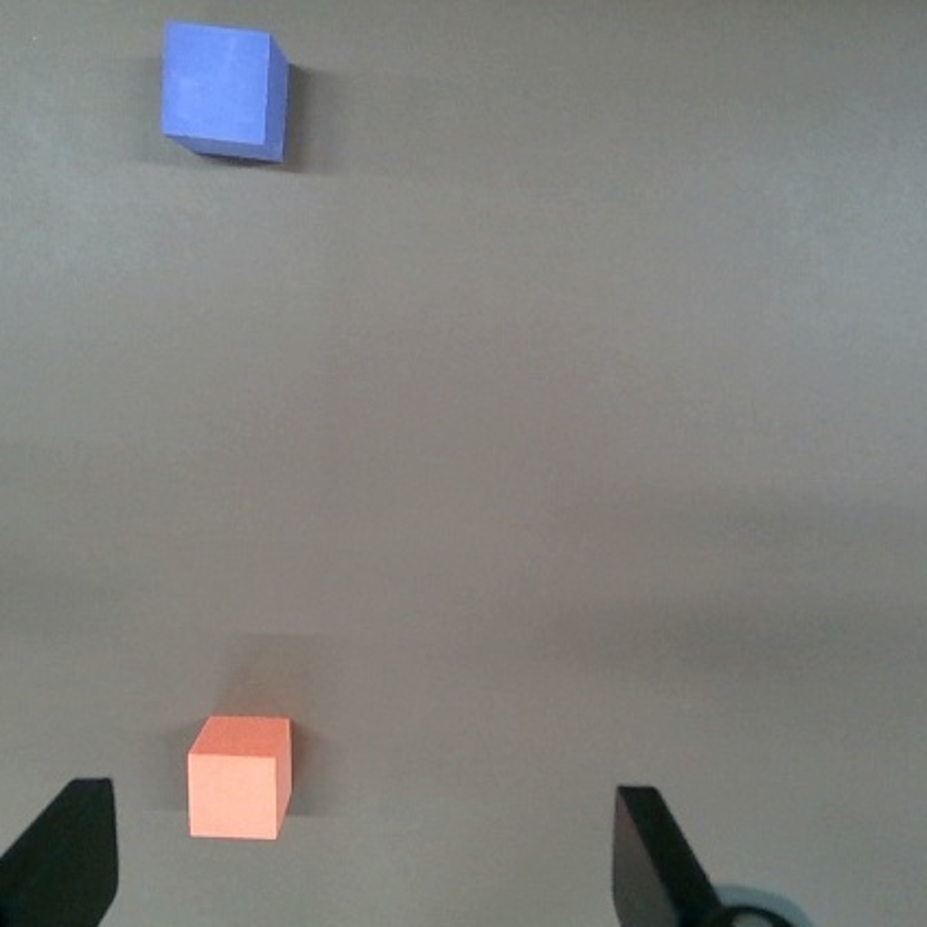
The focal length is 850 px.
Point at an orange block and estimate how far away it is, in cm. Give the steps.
Pixel: (237, 776)
Edge pixels: (239, 715), (239, 838)
Size in the image = 838 - 715 = 123 px
Real size ≈ 8.4 cm
Depth = focal length * real size / size in the image = 850 * 8.4 / 123 = 58.0 cm
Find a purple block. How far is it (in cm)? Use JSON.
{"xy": [224, 90], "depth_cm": 48.1}
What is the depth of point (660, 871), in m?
0.119
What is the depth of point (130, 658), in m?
0.619
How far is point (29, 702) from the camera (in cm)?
62.7
